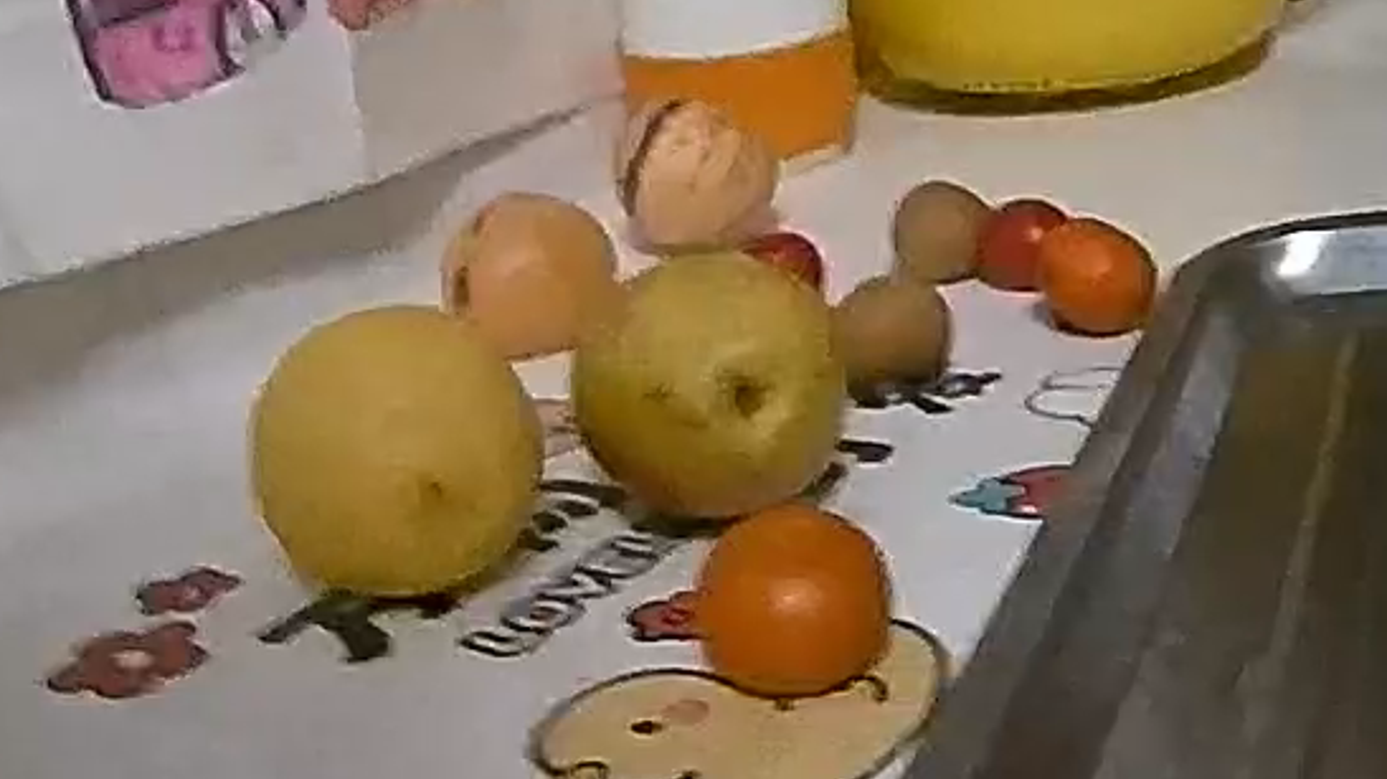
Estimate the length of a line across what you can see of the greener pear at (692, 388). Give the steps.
Actual span ≈ 5.2 cm
Edge pixels: (571, 388), (848, 388)
Span in pixels = 848 − 571 = 277 px
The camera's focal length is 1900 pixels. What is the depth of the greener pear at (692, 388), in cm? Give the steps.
Distance = focal length × actual span / span in pixels = 1900 × 5.2 / 277 = 35.7 cm
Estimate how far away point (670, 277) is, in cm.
36.4
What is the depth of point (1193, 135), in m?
0.620
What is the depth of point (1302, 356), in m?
0.412
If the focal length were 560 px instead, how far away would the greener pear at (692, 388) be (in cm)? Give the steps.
Distance = focal length × actual span / span in pixels = 560 × 5.2 / 277 = 10.5 cm
